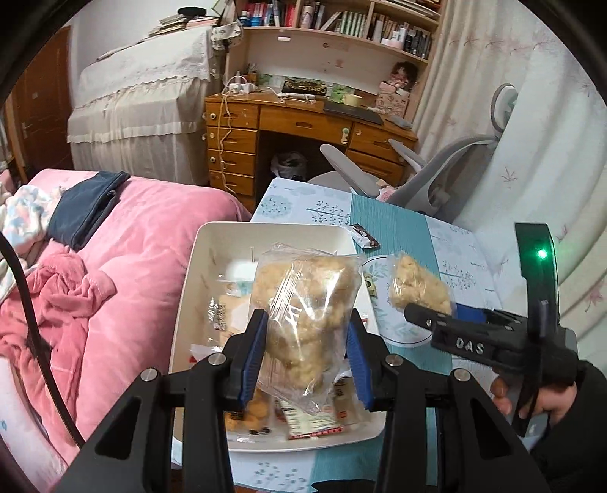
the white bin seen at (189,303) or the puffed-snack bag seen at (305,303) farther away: The white bin
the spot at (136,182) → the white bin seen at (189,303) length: 78.0 cm
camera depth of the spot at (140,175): 130.2 cm
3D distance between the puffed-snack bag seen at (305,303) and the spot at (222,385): 5.8 cm
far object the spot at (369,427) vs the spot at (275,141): The spot at (275,141)
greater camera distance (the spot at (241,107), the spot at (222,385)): The spot at (241,107)
